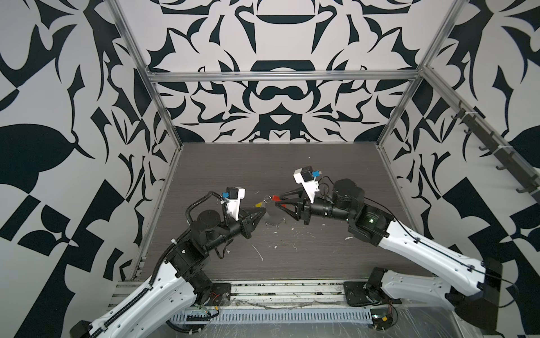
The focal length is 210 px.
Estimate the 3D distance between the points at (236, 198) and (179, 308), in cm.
34.6
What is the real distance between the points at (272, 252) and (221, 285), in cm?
22.0
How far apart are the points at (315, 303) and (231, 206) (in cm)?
46.5
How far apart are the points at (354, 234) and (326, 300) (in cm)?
38.0
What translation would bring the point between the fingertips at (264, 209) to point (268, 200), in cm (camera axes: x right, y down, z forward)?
1.1, -2.9, 0.0
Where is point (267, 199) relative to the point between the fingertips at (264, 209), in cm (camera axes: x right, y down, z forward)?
1.0, -3.1, 0.1
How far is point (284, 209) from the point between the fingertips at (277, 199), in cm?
3.7
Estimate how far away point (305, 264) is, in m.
0.82
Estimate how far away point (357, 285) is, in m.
0.77
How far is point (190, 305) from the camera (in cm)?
62.5
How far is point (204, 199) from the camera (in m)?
0.48
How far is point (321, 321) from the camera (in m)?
0.70
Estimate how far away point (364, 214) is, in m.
0.53
